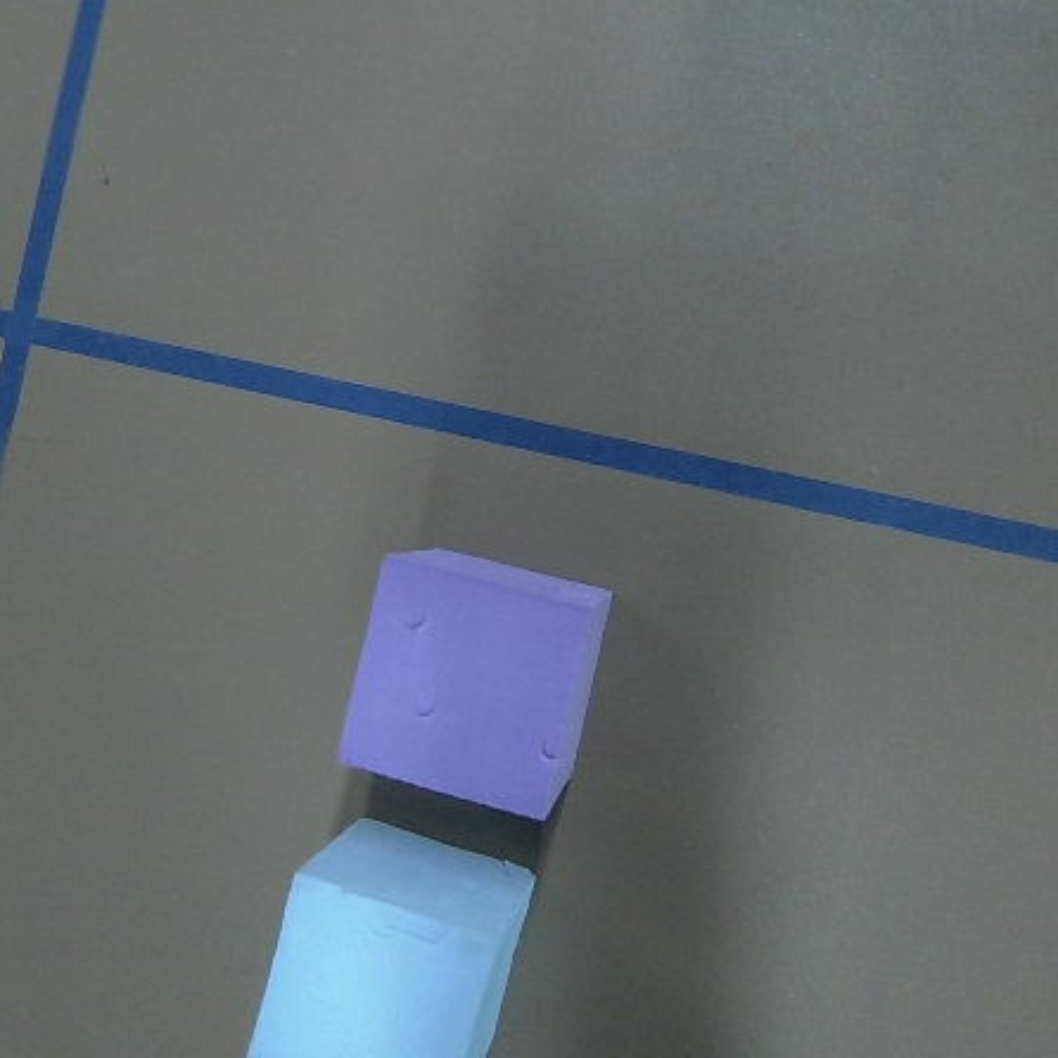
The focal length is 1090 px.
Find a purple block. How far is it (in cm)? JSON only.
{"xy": [477, 655], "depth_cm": 30.3}
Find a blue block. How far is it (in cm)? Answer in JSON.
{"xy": [399, 926], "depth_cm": 30.2}
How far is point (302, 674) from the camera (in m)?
0.374
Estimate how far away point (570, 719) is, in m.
0.305
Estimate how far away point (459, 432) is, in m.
0.367
